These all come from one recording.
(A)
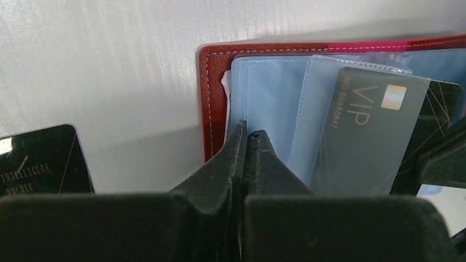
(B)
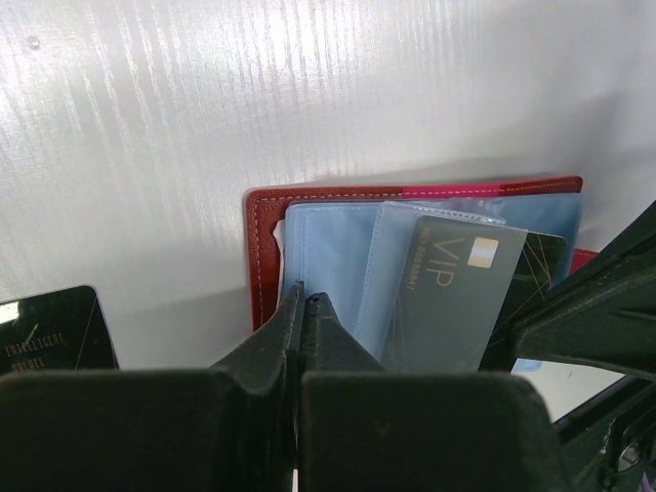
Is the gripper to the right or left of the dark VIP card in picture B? left
